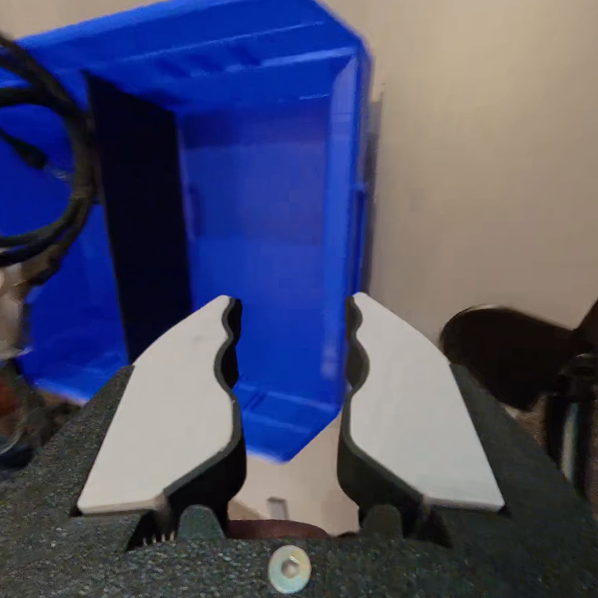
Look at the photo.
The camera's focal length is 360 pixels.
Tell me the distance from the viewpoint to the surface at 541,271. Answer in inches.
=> About 8.3 in
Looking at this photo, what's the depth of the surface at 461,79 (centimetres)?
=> About 20.7 cm
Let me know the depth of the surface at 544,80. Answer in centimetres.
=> About 19.3 cm
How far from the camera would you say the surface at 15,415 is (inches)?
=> About 11.3 in
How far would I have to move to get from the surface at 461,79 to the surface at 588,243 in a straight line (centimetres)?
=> About 11.3 cm
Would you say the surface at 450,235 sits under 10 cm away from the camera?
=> Nope
